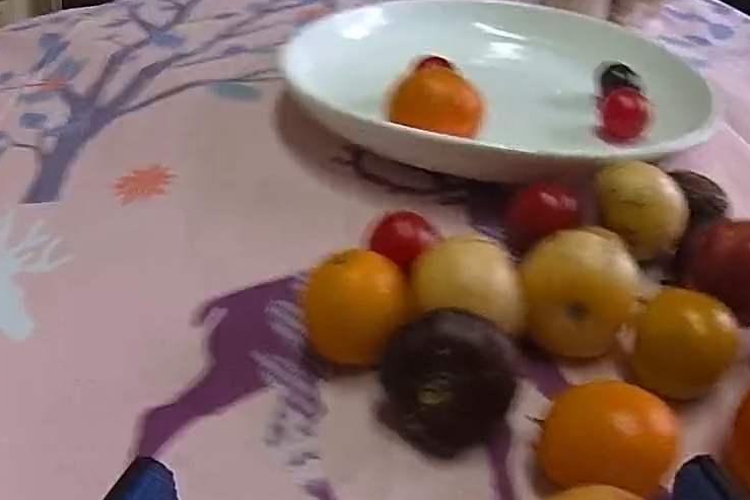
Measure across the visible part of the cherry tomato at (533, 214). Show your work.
Physical size ≈ 3.2 cm
Edge pixels: (506, 228), (576, 194)
Size in pixels = √((576 - 506)² + (228 - 194)²) = 78 px
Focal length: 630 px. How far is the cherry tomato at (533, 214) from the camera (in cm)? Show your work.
Distance = focal length × physical size / size in pixels = 630 × 3.2 / 78 = 25.8 cm
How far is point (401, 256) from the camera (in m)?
0.220
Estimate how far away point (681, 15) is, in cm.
55.2
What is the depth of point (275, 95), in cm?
37.0
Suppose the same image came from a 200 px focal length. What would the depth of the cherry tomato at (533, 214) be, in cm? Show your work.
Distance = focal length × physical size / size in pixels = 200 × 3.2 / 78 = 8.2 cm
